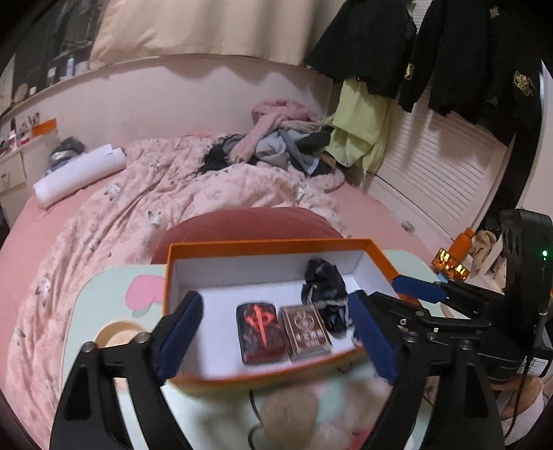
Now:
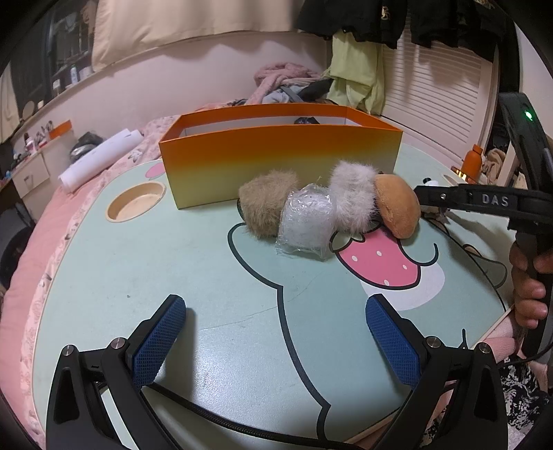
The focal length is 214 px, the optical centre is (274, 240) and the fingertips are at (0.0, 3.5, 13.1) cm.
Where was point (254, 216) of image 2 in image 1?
[279, 440]
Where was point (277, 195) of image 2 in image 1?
[300, 427]
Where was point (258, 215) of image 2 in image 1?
[283, 440]
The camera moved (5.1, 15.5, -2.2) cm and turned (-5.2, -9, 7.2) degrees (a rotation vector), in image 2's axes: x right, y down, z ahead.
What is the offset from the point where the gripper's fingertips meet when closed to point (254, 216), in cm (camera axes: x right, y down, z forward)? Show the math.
Match in image 1: (279, 440)
Lens distortion: too large to triangulate
Estimated depth ≈ 14.7 cm
Right of the camera = (x - centre x) * depth / focal length = (254 - 274) * 14.7 / 214 = -1.4 cm
Down from the camera = (y - centre y) * depth / focal length = (216 - 240) * 14.7 / 214 = -1.6 cm
Offset = (right, down, depth) - fingertips = (-1.4, -1.6, 14.7) - (0.0, 3.5, 13.1) = (-1.4, -5.1, 1.6) cm
Between the fingers? no
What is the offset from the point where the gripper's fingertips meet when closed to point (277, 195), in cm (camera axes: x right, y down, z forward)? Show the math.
Match in image 1: (300, 427)
Lens distortion: too large to triangulate
Estimated depth ≈ 14.6 cm
Right of the camera = (x - centre x) * depth / focal length = (277 - 274) * 14.6 / 214 = 0.2 cm
Down from the camera = (y - centre y) * depth / focal length = (195 - 240) * 14.6 / 214 = -3.1 cm
Offset = (right, down, depth) - fingertips = (0.2, -3.1, 14.6) - (0.0, 3.5, 13.1) = (0.2, -6.6, 1.5) cm
Between the fingers? no
